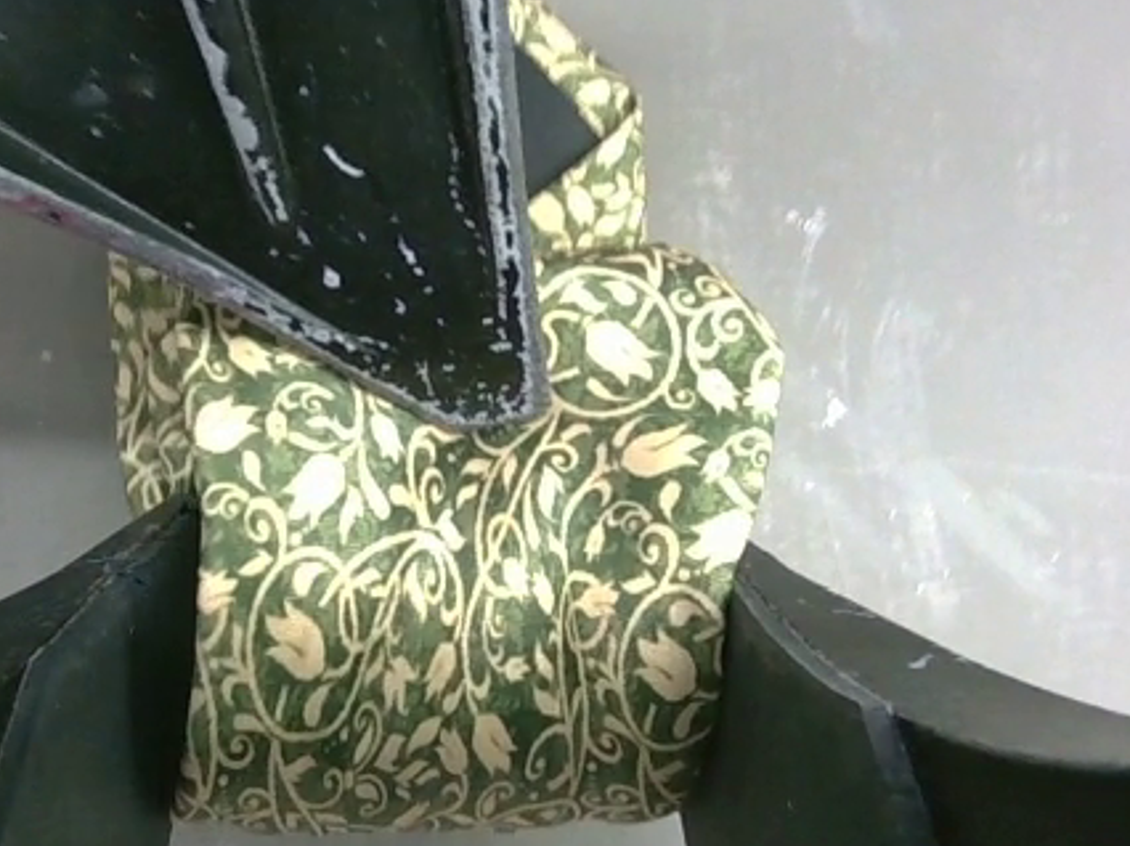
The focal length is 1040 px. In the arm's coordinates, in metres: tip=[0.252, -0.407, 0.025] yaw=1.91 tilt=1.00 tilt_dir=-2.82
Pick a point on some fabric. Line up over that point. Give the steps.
Fabric: pixel (460, 632)
Spot straight below the gripper: (423, 516)
Offset right in the image ≈ 0.002 m
Offset up in the image ≈ -0.011 m
Image right, in the arm's axes = (cos(yaw), sin(yaw)) = (cos(1.91), sin(1.91)) = (-0.333, 0.943)
Image up, in the arm's axes = (-sin(yaw), cos(yaw)) = (-0.943, -0.333)
Move = offset right × image right + offset up × image up = 0.002 × (-0.333, 0.943) + (-0.011) × (-0.943, -0.333) = (0.010, 0.006) m
Goal = tip + move = (0.252, -0.407) + (0.010, 0.006) = (0.262, -0.401) m
Distance to move = √(0.010² + 0.006²) = 0.012 m
Lined up to begin with (within 0.02 m)? 0.012 < 0.02, so yes
